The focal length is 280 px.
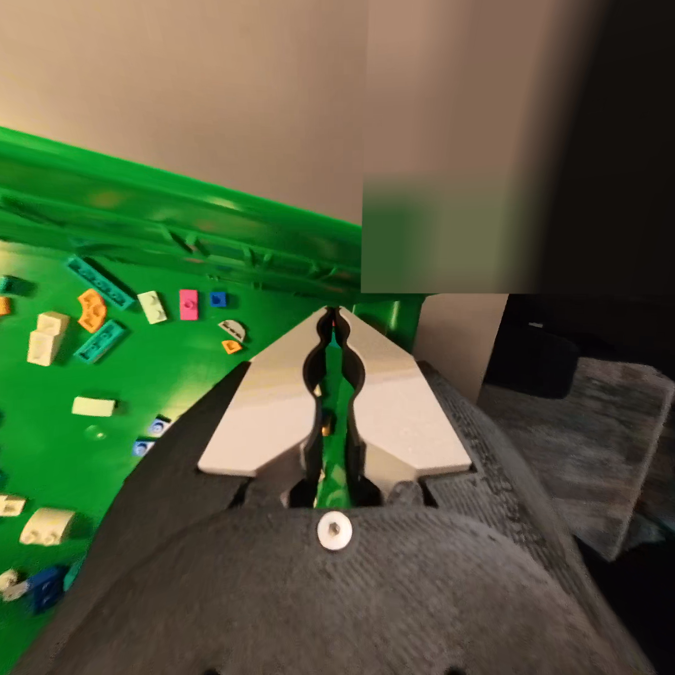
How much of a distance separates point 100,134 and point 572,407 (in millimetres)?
1851

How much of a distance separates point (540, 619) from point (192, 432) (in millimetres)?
75

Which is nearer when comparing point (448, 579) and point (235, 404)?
point (448, 579)

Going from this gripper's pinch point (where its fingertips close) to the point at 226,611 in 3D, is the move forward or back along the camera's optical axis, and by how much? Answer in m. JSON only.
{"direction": "back", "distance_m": 0.111}

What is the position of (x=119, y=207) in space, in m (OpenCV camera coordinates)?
(-0.057, -0.034, 0.074)

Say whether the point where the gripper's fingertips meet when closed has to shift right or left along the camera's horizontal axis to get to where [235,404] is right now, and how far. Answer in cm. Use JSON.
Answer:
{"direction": "left", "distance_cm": 2.9}

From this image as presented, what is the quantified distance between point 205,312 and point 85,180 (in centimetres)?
10.0

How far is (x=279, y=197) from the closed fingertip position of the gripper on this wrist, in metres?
0.075

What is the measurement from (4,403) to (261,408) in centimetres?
15.4

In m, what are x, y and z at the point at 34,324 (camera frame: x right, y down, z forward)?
(-0.147, -0.006, 0.138)

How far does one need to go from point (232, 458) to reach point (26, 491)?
16.4 centimetres

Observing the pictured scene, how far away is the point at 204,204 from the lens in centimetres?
6.7

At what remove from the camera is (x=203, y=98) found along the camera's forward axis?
0.487ft

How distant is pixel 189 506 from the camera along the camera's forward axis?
5.7 cm

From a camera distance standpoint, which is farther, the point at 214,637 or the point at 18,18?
the point at 18,18

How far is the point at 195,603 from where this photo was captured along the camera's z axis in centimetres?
4.2

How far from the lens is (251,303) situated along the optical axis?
16.4 cm

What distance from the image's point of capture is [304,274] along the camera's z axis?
0.379ft

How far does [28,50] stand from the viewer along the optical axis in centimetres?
12.8

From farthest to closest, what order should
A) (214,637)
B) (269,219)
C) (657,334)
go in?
(657,334) → (269,219) → (214,637)

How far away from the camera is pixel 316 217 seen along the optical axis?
7.2 centimetres

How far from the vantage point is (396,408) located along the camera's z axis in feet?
0.259

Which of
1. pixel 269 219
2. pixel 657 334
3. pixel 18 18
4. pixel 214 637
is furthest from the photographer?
pixel 657 334

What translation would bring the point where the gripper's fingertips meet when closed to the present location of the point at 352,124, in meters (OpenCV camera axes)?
(0.009, -0.112, 0.018)

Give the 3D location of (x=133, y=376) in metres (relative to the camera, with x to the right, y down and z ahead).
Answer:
(-0.109, 0.021, 0.152)

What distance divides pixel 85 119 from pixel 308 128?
109mm

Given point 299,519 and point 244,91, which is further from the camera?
point 244,91
